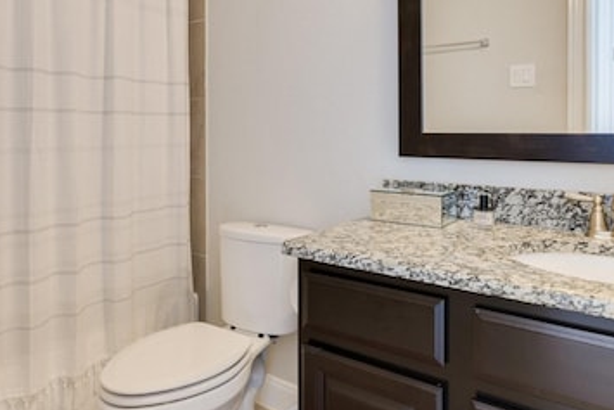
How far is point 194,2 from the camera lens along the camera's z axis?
77.0 inches

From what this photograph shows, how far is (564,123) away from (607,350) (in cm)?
63

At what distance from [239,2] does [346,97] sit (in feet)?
1.99

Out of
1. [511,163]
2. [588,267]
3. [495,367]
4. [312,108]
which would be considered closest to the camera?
[495,367]

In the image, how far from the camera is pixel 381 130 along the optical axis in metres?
1.57

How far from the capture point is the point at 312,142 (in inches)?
67.9

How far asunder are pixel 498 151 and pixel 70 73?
1343 millimetres

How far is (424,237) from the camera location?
1255 mm

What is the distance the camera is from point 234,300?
1.78 meters

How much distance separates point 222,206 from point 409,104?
0.89m

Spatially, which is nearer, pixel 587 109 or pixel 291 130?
pixel 587 109

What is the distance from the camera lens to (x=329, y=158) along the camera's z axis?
170cm

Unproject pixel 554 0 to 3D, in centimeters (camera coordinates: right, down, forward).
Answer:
(63, -53, 125)

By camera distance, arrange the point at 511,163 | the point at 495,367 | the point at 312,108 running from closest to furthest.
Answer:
the point at 495,367 < the point at 511,163 < the point at 312,108

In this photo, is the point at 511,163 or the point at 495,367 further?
the point at 511,163

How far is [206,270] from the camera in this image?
7.00 feet

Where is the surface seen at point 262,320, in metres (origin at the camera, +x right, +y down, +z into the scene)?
(-0.16, 0.38, 1.75)

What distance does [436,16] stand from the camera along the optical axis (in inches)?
55.8

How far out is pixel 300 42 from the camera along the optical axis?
66.6 inches

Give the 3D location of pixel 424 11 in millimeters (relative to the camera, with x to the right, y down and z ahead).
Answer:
(342, -572, 1425)

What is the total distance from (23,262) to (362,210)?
109 centimetres

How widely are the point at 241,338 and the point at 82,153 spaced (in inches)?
31.7
